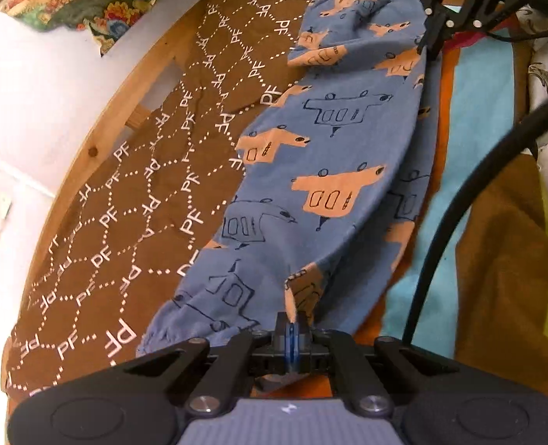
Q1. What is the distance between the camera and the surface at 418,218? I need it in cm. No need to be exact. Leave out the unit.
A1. 18

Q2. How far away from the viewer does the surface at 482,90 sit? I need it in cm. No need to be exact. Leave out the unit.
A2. 16

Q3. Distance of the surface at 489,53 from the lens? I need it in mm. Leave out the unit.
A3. 162

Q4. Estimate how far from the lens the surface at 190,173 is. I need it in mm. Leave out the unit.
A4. 405

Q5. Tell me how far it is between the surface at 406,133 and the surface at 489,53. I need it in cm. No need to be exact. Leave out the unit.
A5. 12

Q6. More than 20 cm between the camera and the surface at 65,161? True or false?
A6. True

